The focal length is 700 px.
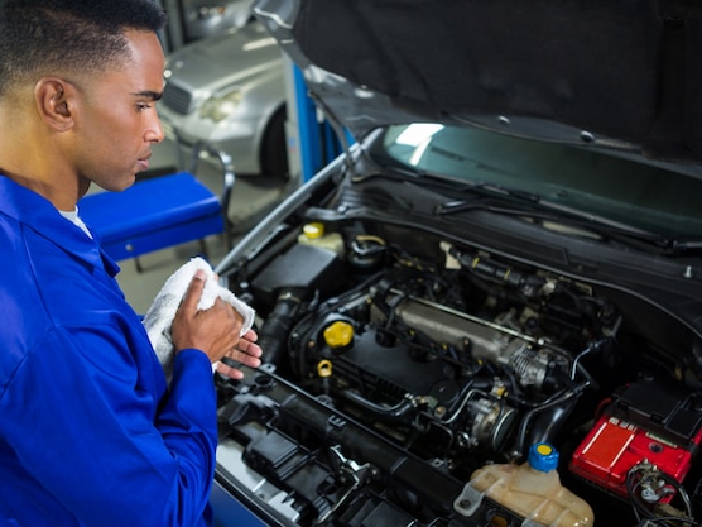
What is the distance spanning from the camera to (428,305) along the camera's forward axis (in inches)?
92.2

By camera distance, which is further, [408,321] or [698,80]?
[408,321]

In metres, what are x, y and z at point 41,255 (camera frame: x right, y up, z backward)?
(-0.51, 0.01, -1.16)

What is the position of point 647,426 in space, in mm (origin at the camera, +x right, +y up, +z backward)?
(759, -417, -1791)

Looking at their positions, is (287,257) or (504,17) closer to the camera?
(504,17)

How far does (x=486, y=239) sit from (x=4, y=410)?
1606mm

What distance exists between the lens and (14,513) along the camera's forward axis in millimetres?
1269

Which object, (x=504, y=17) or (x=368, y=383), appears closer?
(x=504, y=17)

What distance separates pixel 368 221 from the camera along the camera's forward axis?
8.67 feet

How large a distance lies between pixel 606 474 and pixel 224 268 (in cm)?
151

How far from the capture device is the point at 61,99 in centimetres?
115

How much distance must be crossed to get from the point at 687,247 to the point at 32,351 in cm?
175

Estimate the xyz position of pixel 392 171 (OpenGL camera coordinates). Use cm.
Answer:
(16, 36, -272)

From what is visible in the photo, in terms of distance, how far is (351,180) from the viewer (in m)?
2.82

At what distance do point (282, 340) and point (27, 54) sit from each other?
54.1 inches

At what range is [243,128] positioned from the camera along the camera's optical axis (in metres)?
5.04

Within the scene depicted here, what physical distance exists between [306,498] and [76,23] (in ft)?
4.03

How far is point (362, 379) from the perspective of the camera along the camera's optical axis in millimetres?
2187

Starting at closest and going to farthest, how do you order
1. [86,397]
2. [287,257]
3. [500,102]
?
[86,397] → [500,102] → [287,257]

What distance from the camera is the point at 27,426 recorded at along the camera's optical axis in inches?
42.9

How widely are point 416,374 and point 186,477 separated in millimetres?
1016

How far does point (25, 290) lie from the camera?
1109 mm

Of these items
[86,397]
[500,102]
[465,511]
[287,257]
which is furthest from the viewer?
[287,257]
